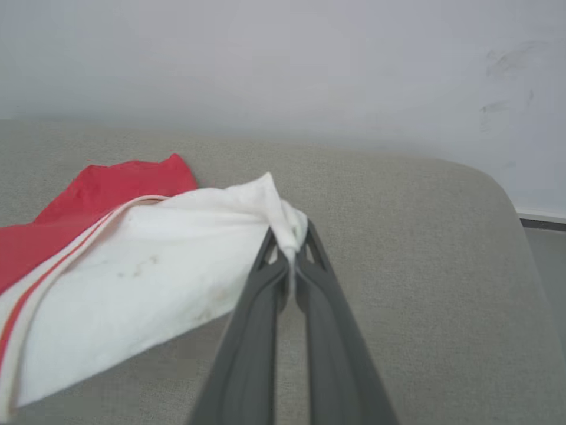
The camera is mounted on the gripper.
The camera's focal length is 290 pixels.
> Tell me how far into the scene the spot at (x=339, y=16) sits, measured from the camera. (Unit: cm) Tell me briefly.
The depth of the spot at (x=339, y=16) is 44.3 cm.
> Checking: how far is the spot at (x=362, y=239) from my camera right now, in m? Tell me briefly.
The spot at (x=362, y=239) is at a depth of 0.383 m.
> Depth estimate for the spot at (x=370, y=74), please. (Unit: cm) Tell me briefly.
In camera coordinates, the spot at (x=370, y=74) has a depth of 51.0 cm.
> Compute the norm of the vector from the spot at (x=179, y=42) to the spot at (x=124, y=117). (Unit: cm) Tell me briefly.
Measured in 3D, the distance from the spot at (x=179, y=42) to the spot at (x=124, y=117) is 26.2 cm.
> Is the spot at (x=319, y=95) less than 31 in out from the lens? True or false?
true
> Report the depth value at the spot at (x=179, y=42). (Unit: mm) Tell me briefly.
The z-distance from the camera to the spot at (x=179, y=42) is 516 mm.
